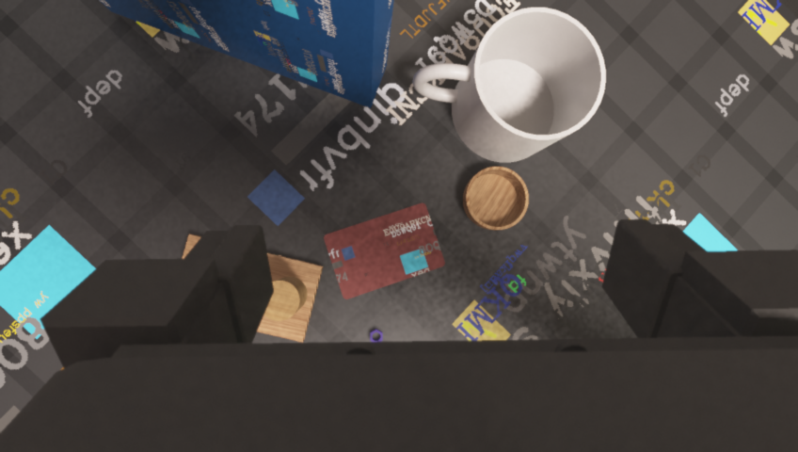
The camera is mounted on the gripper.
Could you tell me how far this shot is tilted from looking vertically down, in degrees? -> 5
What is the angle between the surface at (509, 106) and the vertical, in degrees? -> 90
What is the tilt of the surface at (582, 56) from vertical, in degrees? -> 0
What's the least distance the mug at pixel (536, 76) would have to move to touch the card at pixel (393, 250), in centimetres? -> 6
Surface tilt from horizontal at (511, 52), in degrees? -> 90
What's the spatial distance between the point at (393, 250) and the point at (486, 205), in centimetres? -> 8
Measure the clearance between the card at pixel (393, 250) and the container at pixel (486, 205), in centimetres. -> 3
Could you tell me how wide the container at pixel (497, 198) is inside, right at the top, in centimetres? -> 4
